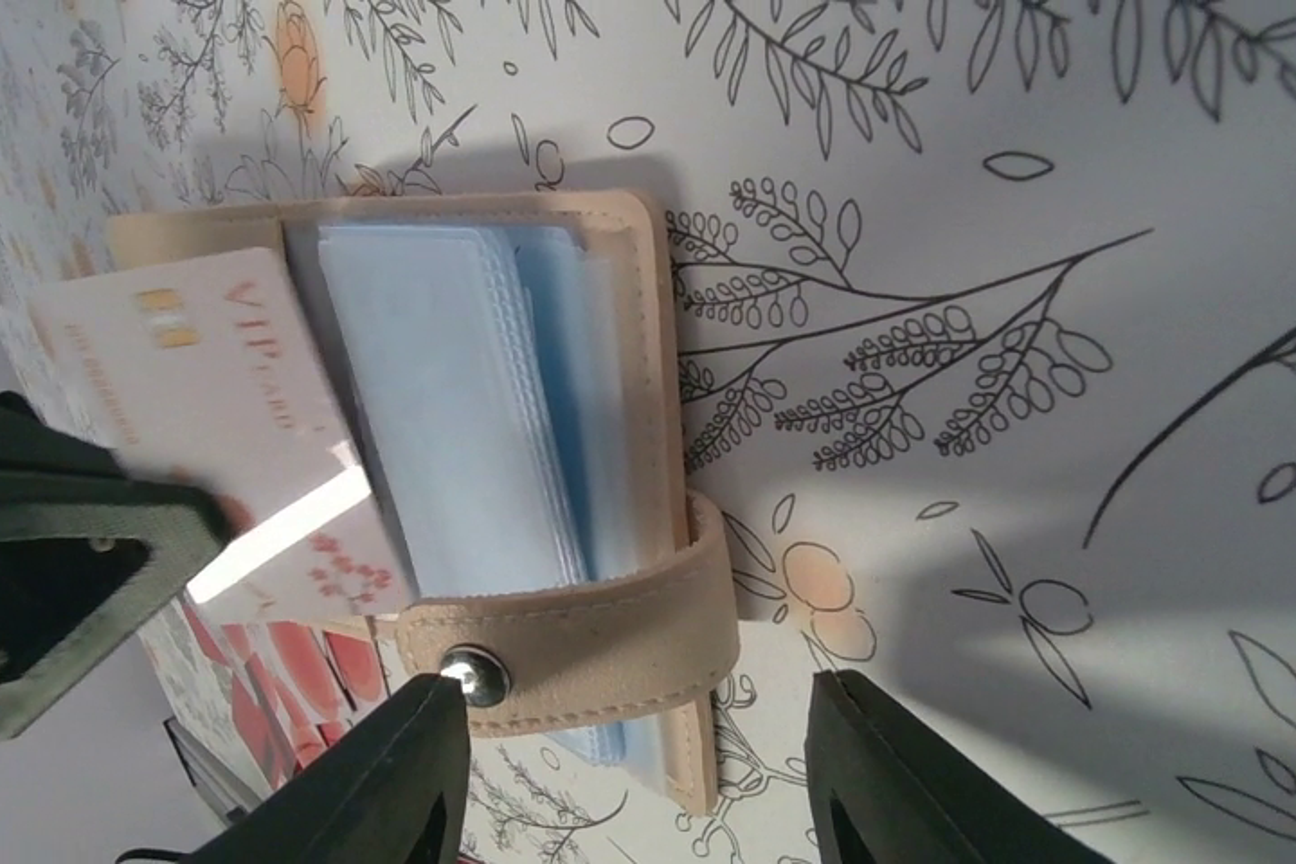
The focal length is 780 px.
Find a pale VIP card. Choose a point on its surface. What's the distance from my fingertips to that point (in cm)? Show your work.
Where the fingertips would meet: pixel (647, 714), depth ~ 9.5 cm
Pale VIP card: pixel (180, 346), depth ~ 14.9 cm
Ahead = object depth - fingertip depth = 14.9 - 9.5 = 5.4 cm
Right of the fingertips ~ -8.9 cm
Down from the fingertips ~ -5.2 cm
Distance = sqrt(ahead**2 + right**2 + down**2) = sqrt(5.4**2 + (-8.9)**2 + (-5.2)**2) = 11.6 cm
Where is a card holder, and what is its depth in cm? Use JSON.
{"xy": [614, 648], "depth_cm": 9.7}
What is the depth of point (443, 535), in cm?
14.7
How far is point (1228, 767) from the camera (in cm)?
7.3
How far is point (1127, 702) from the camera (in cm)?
7.8
